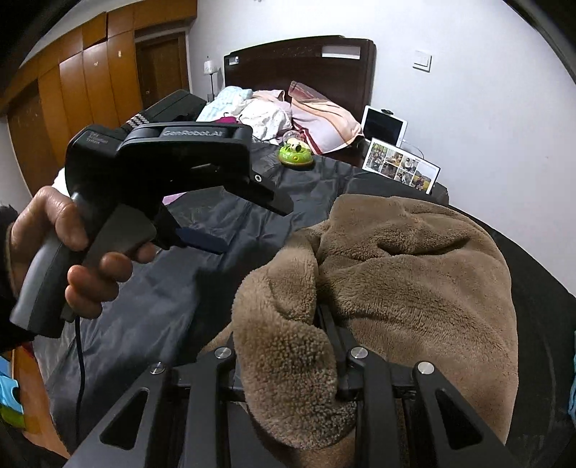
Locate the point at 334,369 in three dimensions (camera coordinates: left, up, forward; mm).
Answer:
(-16, -44, 70)

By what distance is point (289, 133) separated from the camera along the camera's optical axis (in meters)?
1.17

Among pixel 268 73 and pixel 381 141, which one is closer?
pixel 381 141

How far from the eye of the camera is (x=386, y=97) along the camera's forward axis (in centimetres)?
85.5

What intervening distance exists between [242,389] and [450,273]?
147mm

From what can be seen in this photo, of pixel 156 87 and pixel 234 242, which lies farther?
pixel 156 87

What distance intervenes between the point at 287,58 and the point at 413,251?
1.62 metres

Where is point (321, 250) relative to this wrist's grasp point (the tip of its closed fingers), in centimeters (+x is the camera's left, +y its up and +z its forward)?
(-2.0, 3.4, 2.1)

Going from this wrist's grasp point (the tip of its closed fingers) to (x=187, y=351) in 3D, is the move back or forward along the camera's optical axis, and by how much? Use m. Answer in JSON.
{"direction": "forward", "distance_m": 0.053}

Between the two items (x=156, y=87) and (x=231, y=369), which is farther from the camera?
(x=156, y=87)

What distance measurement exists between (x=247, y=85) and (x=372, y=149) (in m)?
1.50

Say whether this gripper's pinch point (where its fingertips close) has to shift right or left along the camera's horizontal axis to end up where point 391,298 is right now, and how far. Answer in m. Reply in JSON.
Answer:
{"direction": "right", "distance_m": 0.057}

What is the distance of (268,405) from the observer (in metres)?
0.06

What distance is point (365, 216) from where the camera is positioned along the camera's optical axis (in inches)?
6.38

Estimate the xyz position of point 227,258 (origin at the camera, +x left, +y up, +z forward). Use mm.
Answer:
(78, -14, 268)

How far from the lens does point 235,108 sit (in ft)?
3.97

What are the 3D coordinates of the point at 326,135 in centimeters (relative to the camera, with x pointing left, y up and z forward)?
(-16.8, 52.6, 93.8)

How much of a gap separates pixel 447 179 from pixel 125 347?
3.964 ft

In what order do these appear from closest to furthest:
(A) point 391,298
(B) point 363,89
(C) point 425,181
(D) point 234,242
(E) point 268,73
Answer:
(A) point 391,298, (D) point 234,242, (C) point 425,181, (B) point 363,89, (E) point 268,73

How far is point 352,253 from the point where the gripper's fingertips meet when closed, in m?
0.05

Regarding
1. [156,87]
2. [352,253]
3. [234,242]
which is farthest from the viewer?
[156,87]

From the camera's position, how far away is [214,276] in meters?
0.25

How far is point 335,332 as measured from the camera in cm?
9.3

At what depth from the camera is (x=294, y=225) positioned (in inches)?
12.14

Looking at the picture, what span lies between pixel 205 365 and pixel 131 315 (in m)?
0.21

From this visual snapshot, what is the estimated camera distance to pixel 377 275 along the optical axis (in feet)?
0.41

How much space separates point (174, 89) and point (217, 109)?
243.9 centimetres
